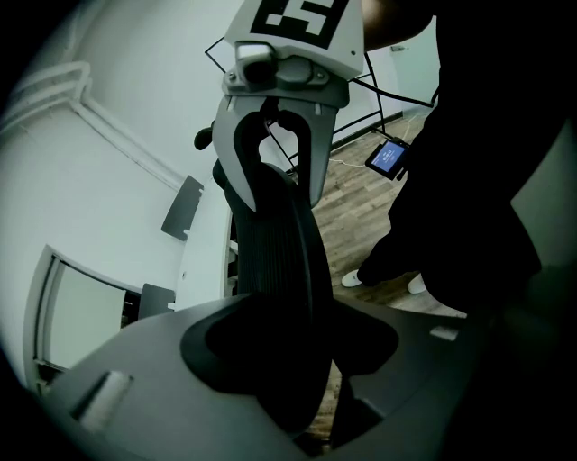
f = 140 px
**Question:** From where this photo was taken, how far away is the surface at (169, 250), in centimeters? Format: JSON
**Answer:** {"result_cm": 96.0}

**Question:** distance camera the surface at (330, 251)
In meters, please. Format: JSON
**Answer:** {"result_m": 1.204}

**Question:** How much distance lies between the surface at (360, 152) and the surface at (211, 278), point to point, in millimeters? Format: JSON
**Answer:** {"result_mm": 2021}

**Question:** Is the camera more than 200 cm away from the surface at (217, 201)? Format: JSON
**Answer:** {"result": false}

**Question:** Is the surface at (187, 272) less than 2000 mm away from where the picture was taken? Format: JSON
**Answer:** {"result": true}

